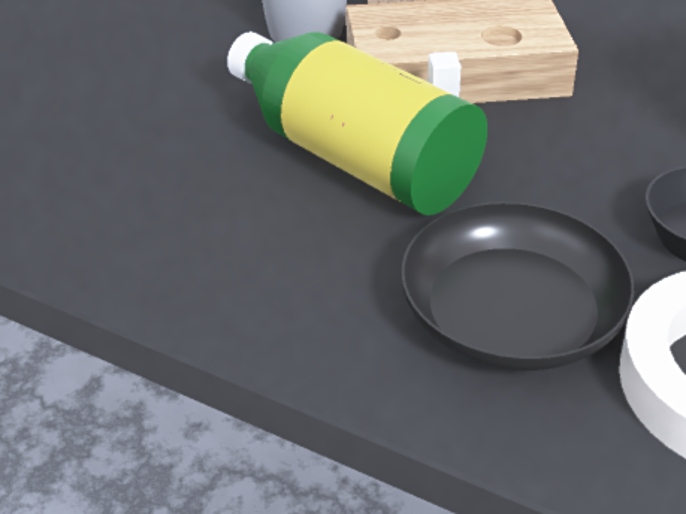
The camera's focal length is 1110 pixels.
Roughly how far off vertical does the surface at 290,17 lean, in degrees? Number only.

5

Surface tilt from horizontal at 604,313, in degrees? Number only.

35

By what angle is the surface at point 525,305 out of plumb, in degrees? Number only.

90

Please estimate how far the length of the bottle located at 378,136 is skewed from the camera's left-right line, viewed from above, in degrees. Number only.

43

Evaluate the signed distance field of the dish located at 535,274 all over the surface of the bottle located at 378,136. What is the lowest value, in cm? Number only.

2.0

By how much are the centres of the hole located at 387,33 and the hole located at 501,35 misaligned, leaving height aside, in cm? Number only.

7.4

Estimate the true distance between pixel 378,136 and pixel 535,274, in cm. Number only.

11.2

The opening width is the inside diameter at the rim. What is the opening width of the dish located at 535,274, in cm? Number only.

11.2

